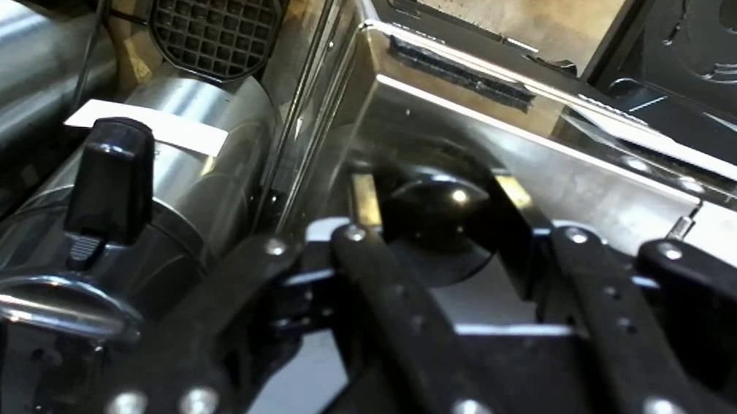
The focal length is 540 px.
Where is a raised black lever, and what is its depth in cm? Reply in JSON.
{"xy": [109, 180], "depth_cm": 25.8}
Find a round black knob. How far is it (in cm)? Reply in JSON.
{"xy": [438, 214], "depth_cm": 15.6}
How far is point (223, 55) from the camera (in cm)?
47.9
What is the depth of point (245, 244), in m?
0.121
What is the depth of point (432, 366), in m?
0.076
